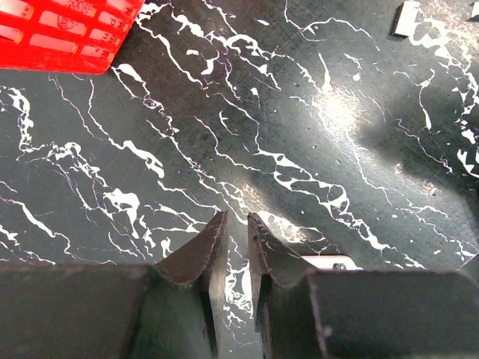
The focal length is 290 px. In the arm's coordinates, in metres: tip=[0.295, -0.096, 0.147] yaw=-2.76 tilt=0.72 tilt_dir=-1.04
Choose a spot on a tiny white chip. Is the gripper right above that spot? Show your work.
Tiny white chip: at (403, 28)
Where the gripper would land: (256, 181)
Error right in the image ≈ 0.120 m
Error up in the image ≈ 0.136 m
Image right, in the arm's axes = (cos(yaw), sin(yaw)) = (cos(-2.76), sin(-2.76)) = (-0.928, -0.372)
Image up, in the arm's axes = (-sin(yaw), cos(yaw)) = (0.372, -0.928)
Move = error right * image right + error up * image up = 0.120 * (-0.928, -0.372) + 0.136 * (0.372, -0.928) = (-0.061, -0.171) m
New position = tip + move = (0.295, -0.096) + (-0.061, -0.171) = (0.234, -0.267) m
Distance to move = sqrt((-0.061)^2 + (-0.171)^2) = 0.182 m
Lined up (within 0.02 m)? 0.182 >= 0.02, so no
